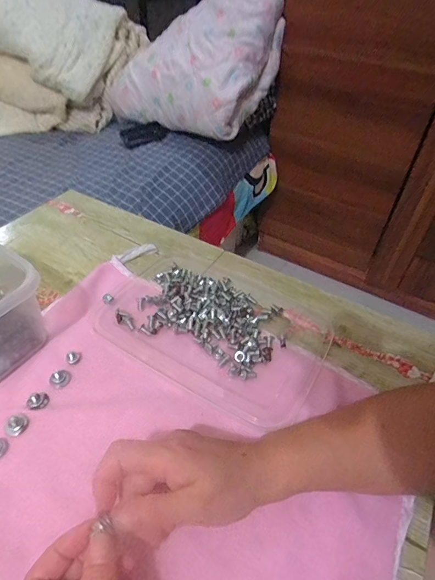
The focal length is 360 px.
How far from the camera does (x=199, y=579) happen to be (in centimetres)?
24.4

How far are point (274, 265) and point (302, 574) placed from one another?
5.948 feet

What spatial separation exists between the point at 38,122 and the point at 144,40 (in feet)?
1.244

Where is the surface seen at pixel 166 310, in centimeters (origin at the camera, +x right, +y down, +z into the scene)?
(-5.7, 2.3, 40.1)

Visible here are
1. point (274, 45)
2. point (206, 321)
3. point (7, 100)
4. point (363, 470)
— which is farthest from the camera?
point (7, 100)

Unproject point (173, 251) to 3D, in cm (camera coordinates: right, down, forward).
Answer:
(-6.0, -5.3, 49.6)

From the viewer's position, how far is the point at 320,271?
6.127ft

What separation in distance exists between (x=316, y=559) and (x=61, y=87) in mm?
1059

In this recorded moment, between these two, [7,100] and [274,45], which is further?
[7,100]

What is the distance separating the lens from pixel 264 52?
0.742 m

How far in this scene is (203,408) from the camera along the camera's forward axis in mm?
327

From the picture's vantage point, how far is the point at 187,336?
38.1cm

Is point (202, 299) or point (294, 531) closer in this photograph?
point (294, 531)

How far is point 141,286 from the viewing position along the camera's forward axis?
43.5 centimetres

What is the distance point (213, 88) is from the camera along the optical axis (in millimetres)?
780

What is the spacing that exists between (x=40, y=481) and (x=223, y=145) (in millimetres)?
909

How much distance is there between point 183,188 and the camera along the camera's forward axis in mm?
892

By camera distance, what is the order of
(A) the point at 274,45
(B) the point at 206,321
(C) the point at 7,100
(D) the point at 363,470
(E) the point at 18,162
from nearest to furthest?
(D) the point at 363,470
(B) the point at 206,321
(A) the point at 274,45
(E) the point at 18,162
(C) the point at 7,100

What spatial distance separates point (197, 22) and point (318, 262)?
48.72 inches

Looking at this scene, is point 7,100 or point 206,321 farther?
point 7,100

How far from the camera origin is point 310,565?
24.9 centimetres

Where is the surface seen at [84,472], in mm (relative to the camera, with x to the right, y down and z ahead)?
(-105, 145, 287)

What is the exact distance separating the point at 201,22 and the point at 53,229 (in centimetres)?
57.2
